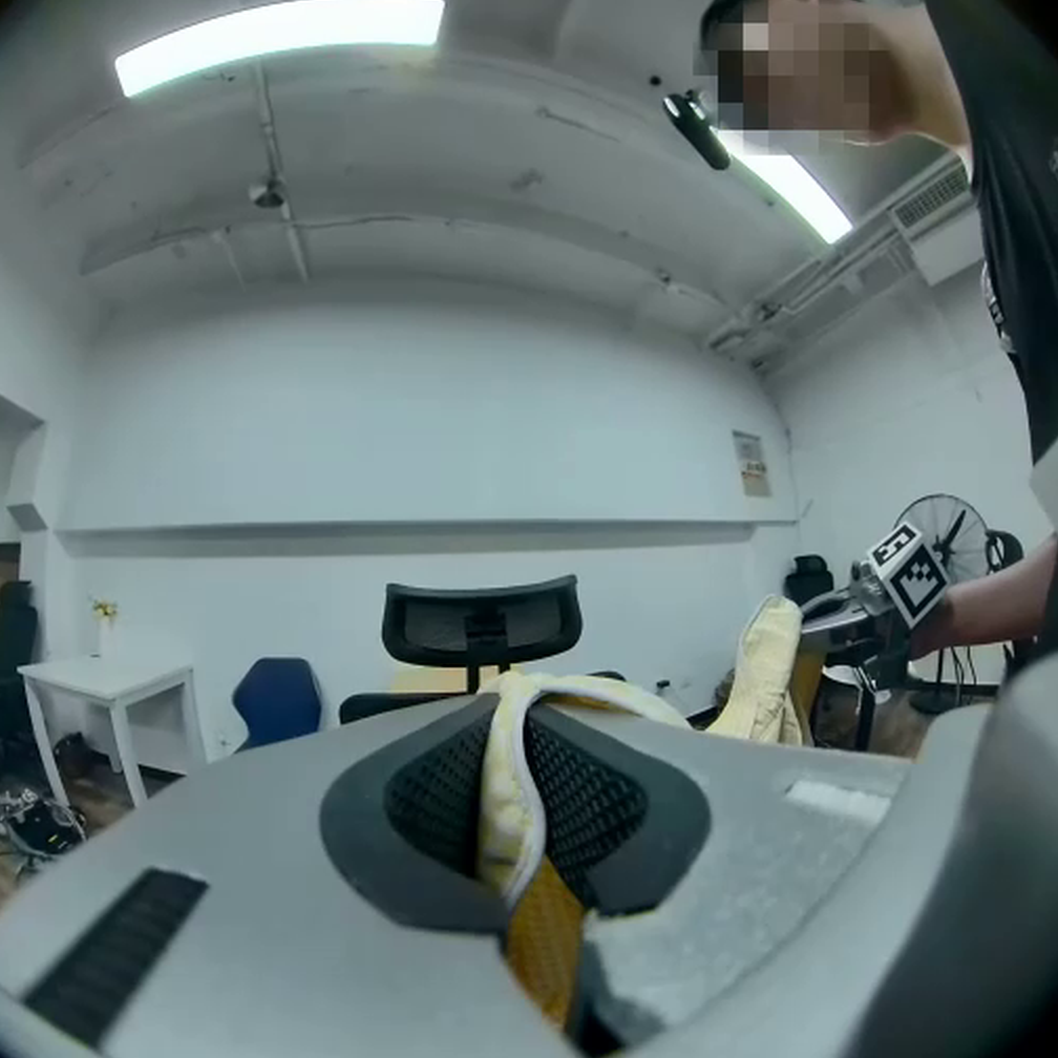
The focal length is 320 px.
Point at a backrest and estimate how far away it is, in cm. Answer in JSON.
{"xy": [431, 628], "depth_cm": 48.2}
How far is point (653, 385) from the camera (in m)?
2.026
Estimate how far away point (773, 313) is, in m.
1.590
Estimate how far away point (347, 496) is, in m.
1.451
